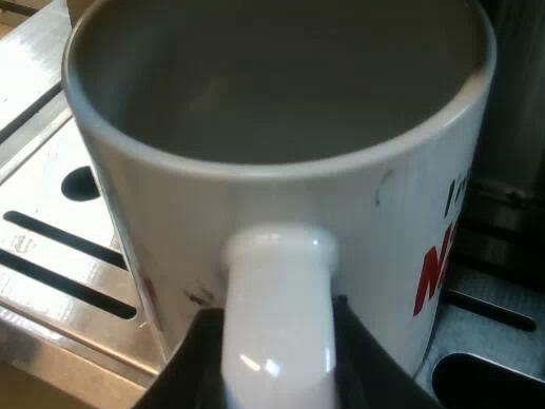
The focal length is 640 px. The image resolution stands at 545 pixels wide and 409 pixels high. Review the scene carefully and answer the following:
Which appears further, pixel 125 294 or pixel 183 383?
pixel 125 294

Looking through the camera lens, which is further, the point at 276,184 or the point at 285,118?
the point at 285,118

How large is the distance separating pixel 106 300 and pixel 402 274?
0.378 ft

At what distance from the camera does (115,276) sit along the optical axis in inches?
8.59

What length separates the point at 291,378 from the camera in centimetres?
8.8

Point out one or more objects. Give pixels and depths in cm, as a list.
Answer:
- tray (21,206): 24.1 cm
- mug handle (279,300): 9.8 cm

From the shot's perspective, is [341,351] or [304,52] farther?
[304,52]

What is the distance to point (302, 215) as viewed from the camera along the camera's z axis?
108mm

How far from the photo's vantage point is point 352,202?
0.356 ft

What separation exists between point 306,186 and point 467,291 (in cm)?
12.6

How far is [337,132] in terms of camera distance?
175 mm

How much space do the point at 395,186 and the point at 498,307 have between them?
11.5cm

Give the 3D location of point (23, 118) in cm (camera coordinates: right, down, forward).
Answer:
(-10.9, -3.8, 28.1)

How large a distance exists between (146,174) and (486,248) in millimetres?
151

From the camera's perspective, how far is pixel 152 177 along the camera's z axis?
108 millimetres

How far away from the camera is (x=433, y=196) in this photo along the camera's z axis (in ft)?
0.393

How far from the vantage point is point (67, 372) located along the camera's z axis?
0.195 meters

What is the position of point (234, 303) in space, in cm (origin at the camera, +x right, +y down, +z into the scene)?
(-0.6, 1.5, 10.0)
